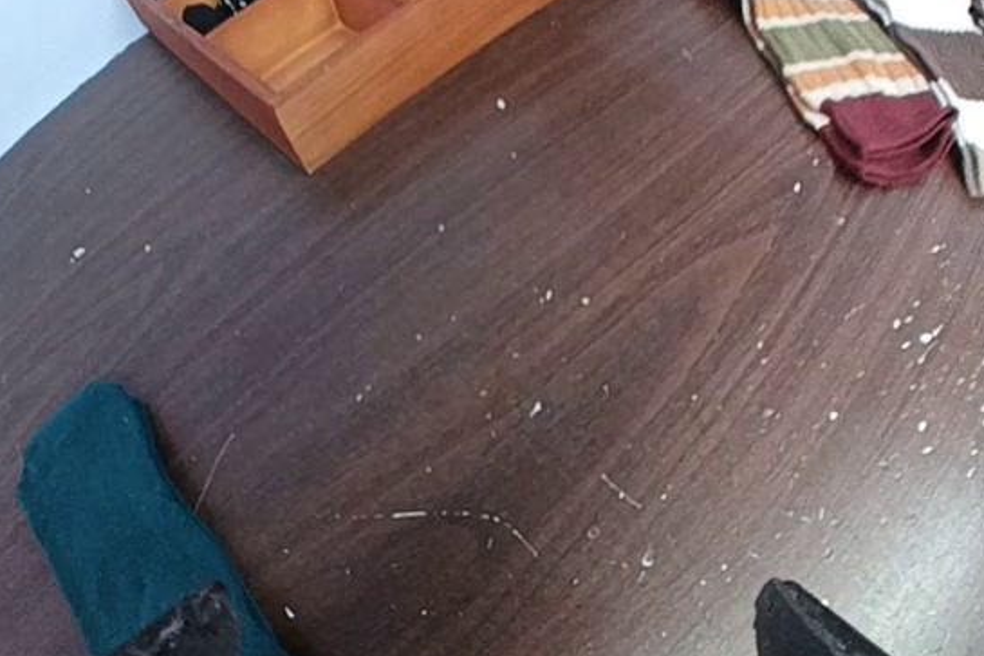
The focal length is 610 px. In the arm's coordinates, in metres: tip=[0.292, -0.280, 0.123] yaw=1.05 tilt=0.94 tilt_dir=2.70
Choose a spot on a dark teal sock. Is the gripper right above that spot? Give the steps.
Dark teal sock: at (127, 550)
Going straight down, the gripper lands at: (537, 620)
Offset right in the picture: about -0.164 m
Offset up in the picture: about 0.016 m
Picture right, in the arm's axes = (cos(yaw), sin(yaw)) = (cos(1.05), sin(1.05)) = (0.498, 0.867)
Picture up, in the arm's axes = (-sin(yaw), cos(yaw)) = (-0.867, 0.498)
Move = offset right * picture right + offset up * picture up = -0.164 * (0.498, 0.867) + 0.016 * (-0.867, 0.498) = (-0.096, -0.134) m
New position = tip + move = (0.292, -0.280) + (-0.096, -0.134) = (0.196, -0.414) m
Distance to move = sqrt((-0.096)^2 + (-0.134)^2) = 0.165 m
Lined up (within 0.02 m)? 0.165 >= 0.02, so no
